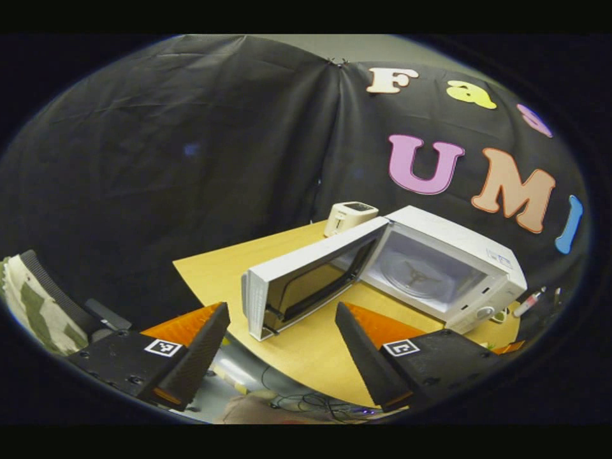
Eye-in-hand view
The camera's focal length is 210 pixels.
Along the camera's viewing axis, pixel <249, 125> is 61 centimetres out.
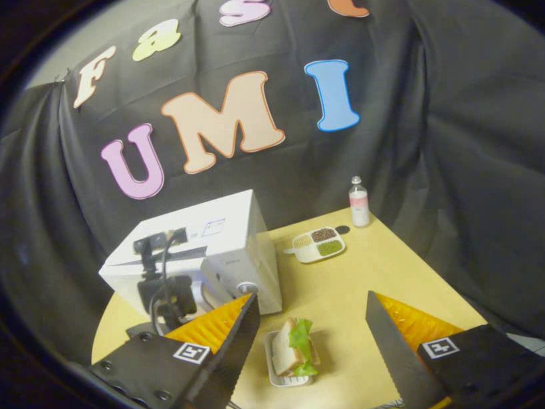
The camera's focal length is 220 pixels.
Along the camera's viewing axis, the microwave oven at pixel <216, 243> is 36 centimetres out.
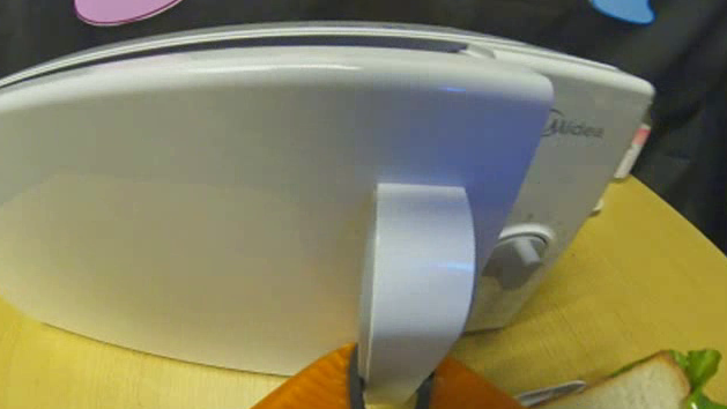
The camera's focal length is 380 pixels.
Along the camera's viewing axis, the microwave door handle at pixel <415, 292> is 8 centimetres out.
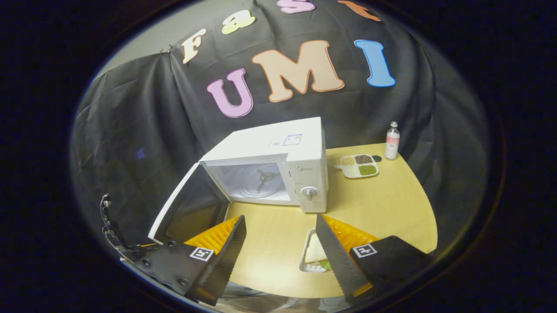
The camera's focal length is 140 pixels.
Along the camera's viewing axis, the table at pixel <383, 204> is 33 centimetres out.
